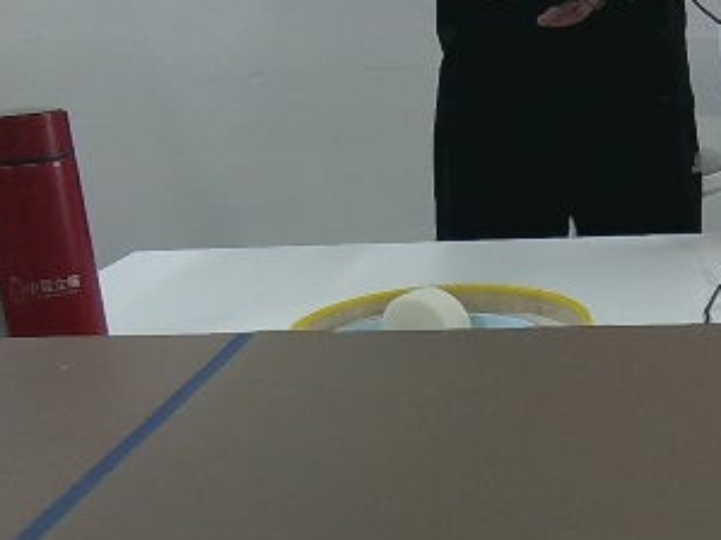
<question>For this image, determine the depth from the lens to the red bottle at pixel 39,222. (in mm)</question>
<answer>Around 771 mm</answer>
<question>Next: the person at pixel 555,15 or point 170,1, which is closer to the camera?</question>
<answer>The person at pixel 555,15</answer>
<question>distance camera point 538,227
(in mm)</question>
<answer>Around 1582 mm</answer>
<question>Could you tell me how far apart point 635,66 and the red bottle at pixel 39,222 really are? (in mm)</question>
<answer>Around 968 mm</answer>
